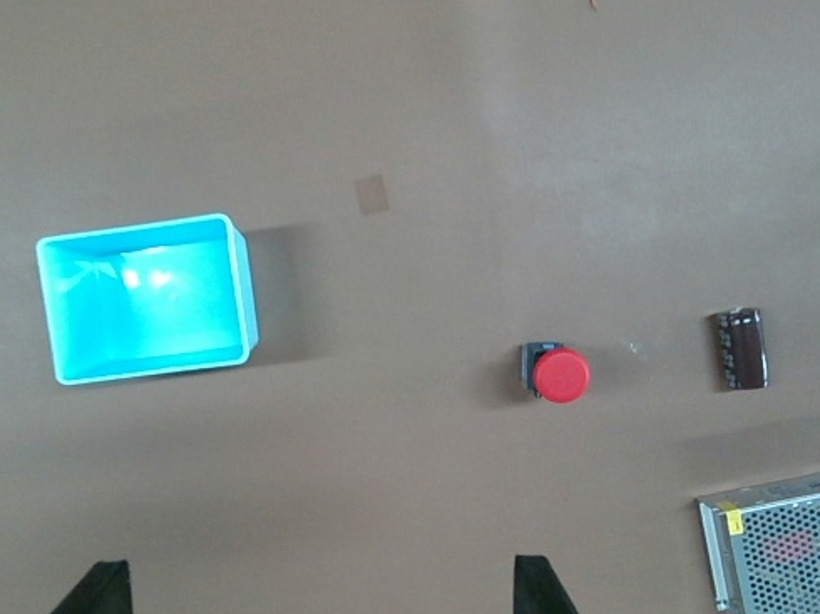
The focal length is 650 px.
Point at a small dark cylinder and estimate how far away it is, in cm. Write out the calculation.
Pixel: (740, 352)
Edge pixels: (734, 308), (748, 389)
Apparent span = sqrt((748 - 734)**2 + (389 - 308)**2) = 82 px
Actual span ~ 6.3 cm
Distance = focal length * actual span / apparent span = 650 * 6.3 / 82 = 49.9 cm
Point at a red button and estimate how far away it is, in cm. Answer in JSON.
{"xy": [556, 373], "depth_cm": 45.3}
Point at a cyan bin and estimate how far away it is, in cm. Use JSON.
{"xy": [144, 298], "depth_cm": 53.8}
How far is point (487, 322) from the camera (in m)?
0.527
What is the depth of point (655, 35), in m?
0.508
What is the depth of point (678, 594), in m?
0.534
